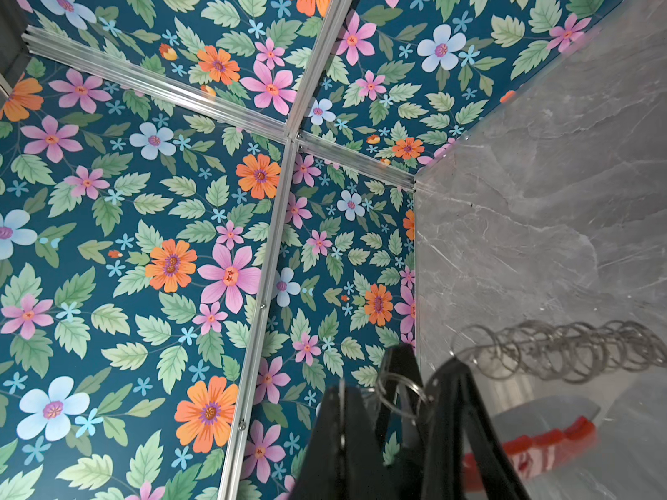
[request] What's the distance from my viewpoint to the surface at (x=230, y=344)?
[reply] about 59.6cm
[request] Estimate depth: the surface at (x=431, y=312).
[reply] about 66.6cm
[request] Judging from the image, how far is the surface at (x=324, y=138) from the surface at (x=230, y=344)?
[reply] about 54.8cm
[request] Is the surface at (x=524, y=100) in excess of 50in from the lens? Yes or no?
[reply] no
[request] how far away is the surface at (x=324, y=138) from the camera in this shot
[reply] about 78.0cm
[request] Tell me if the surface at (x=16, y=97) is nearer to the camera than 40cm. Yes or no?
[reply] no
